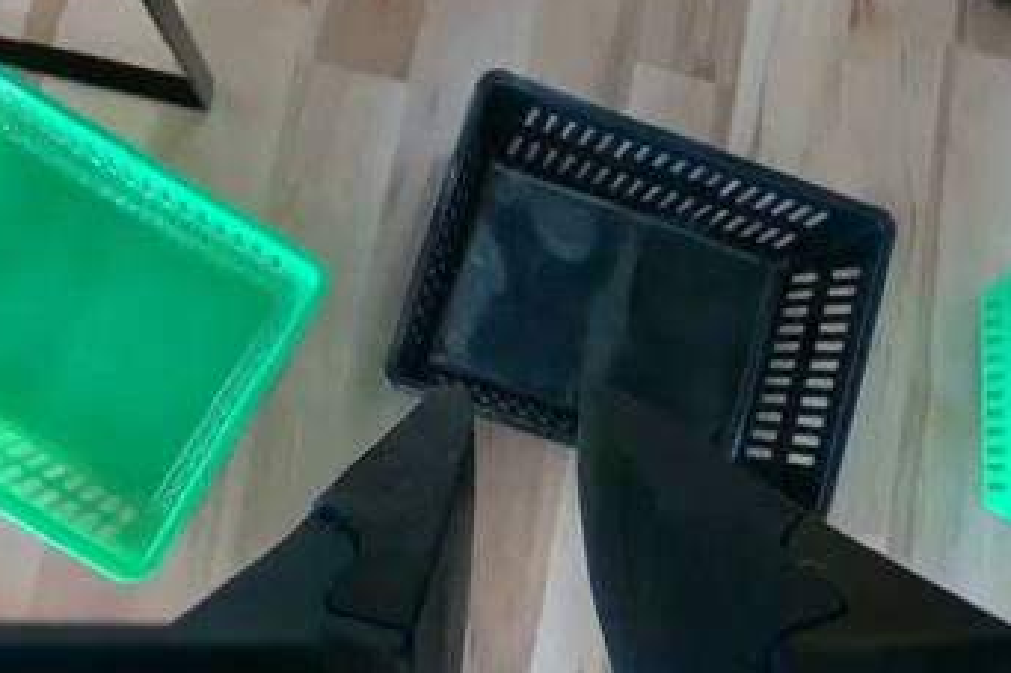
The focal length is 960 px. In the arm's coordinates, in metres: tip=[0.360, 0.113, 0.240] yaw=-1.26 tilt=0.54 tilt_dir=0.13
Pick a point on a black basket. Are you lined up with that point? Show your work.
Black basket: at (641, 306)
Going straight down, the gripper lands at: (409, 446)
Offset right in the image: about 0.091 m
Offset up in the image: about 0.054 m
Image right, in the arm's axes = (cos(yaw), sin(yaw)) = (cos(-1.26), sin(-1.26)) = (0.306, -0.952)
Image up, in the arm's axes = (-sin(yaw), cos(yaw)) = (0.952, 0.306)
Move = offset right * image right + offset up * image up = 0.091 * (0.306, -0.952) + 0.054 * (0.952, 0.306) = (0.079, -0.070) m
Target = tip + move = (0.360, 0.113) + (0.079, -0.070) = (0.439, 0.043) m
Distance to move = sqrt(0.079^2 + (-0.070)^2) = 0.106 m
Lined up (within 0.02 m)? 0.106 >= 0.02, so no
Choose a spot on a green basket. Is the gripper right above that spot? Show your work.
Green basket: at (22, 306)
Going straight down, the gripper lands at: (409, 446)
Offset right in the image: about -0.142 m
Offset up in the image: about 0.050 m
Image right, in the arm's axes = (cos(yaw), sin(yaw)) = (cos(-1.26), sin(-1.26)) = (0.306, -0.952)
Image up, in the arm's axes = (-sin(yaw), cos(yaw)) = (0.952, 0.306)
Move = offset right * image right + offset up * image up = -0.142 * (0.306, -0.952) + 0.050 * (0.952, 0.306) = (0.004, 0.150) m
Target = tip + move = (0.360, 0.113) + (0.004, 0.150) = (0.364, 0.263) m
Distance to move = sqrt(0.004^2 + 0.150^2) = 0.150 m
Lined up (within 0.02 m)? 0.150 >= 0.02, so no
